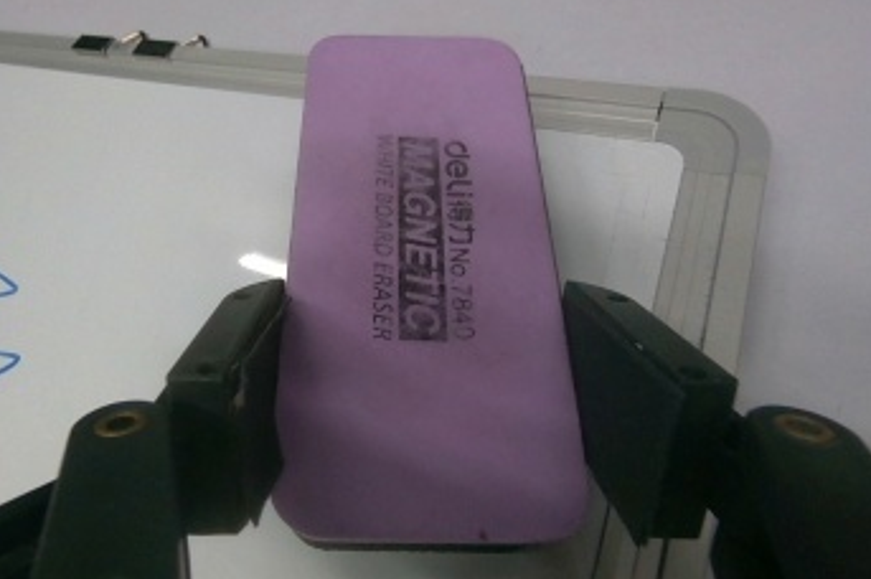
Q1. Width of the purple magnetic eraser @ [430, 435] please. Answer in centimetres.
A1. 4.3

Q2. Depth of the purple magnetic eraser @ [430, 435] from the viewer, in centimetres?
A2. 8.1

